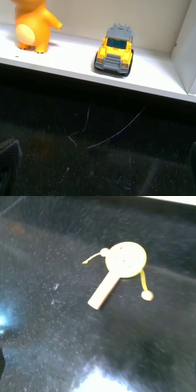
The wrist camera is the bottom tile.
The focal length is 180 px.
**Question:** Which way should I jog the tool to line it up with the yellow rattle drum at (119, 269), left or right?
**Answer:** right

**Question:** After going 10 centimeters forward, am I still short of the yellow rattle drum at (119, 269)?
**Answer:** yes

